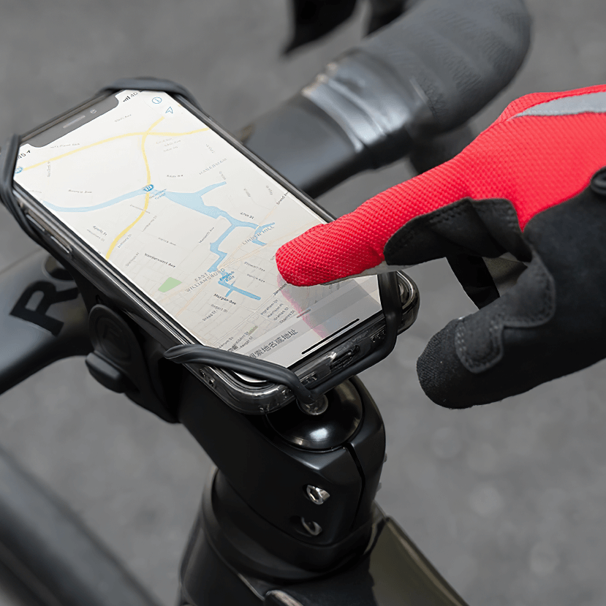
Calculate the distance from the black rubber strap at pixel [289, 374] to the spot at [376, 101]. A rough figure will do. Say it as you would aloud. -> one hundred forty-eight millimetres
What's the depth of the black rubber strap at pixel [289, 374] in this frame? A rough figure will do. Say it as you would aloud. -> four hundred eleven millimetres
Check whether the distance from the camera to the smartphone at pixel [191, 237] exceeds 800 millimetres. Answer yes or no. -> no
